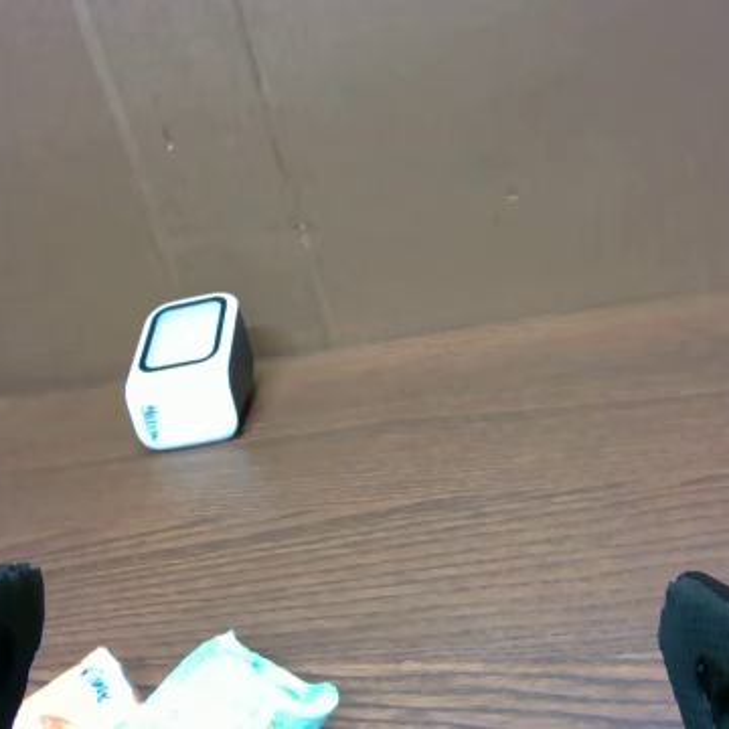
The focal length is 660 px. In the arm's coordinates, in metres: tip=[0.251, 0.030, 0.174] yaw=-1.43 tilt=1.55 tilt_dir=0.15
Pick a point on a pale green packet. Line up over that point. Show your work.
Pale green packet: pixel (227, 689)
Where the gripper would land: below the image
Offset right in the image ≈ -0.092 m
Offset up in the image ≈ 0.120 m
Image right, in the arm's axes = (cos(yaw), sin(yaw)) = (cos(-1.43), sin(-1.43)) = (0.140, -0.990)
Image up, in the arm's axes = (-sin(yaw), cos(yaw)) = (0.990, 0.140)
Move = offset right * image right + offset up * image up = -0.092 * (0.140, -0.990) + 0.120 * (0.990, 0.140) = (0.106, 0.108) m
Goal = tip + move = (0.251, 0.030) + (0.106, 0.108) = (0.357, 0.138) m
Length of the move = sqrt(0.106^2 + 0.108^2) = 0.151 m
Already lined up (within 0.02 m)? 0.151 >= 0.02, so no
